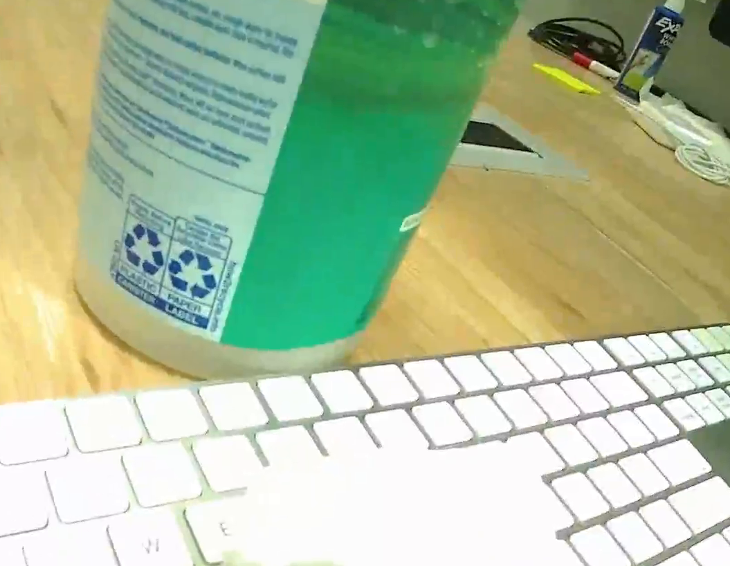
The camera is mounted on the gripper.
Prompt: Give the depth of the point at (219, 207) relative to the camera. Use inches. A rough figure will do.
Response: It's roughly 7 inches from the lens.

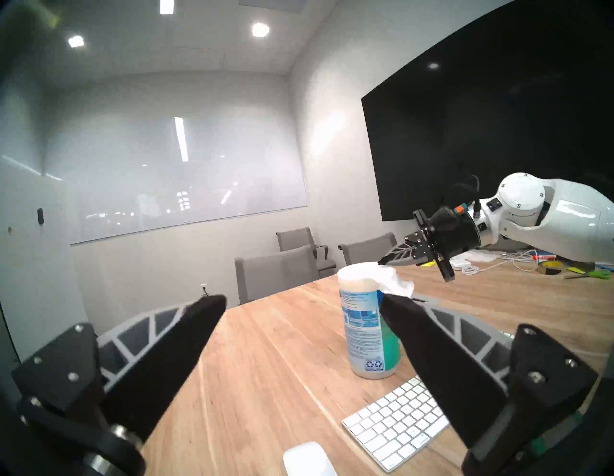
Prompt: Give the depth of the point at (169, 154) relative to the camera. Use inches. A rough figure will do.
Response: It's roughly 97 inches from the lens.

